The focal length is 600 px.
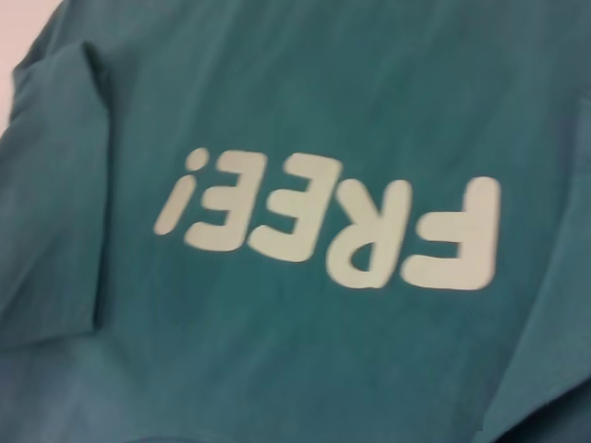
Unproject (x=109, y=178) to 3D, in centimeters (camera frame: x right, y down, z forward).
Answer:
(-10.9, -2.5, 35.4)

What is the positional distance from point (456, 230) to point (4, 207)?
0.286m

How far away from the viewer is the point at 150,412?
0.276 meters

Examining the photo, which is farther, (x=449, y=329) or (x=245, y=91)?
(x=245, y=91)

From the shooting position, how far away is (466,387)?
215 millimetres

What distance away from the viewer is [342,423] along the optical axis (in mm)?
232

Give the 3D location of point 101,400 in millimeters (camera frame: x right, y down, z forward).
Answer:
(-93, 86, 291)

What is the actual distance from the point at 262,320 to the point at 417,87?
0.128m

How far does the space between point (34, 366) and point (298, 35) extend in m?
0.226

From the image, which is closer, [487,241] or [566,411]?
[566,411]

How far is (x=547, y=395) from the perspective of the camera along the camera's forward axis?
20.0cm

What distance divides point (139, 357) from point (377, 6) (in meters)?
0.211

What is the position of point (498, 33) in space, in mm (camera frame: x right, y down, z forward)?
(90, -83, 269)

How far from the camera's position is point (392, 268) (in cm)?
24.8

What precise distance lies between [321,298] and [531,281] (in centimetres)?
8.4

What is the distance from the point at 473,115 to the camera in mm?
258

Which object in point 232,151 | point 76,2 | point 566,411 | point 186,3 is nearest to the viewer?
point 566,411

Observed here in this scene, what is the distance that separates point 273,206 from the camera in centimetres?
28.9

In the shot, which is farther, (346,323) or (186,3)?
(186,3)

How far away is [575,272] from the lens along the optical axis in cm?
21.4

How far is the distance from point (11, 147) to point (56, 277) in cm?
11.8

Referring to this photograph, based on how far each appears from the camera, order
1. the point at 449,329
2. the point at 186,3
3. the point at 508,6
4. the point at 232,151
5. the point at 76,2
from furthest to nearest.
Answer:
1. the point at 76,2
2. the point at 186,3
3. the point at 232,151
4. the point at 508,6
5. the point at 449,329

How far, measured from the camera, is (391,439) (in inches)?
8.73
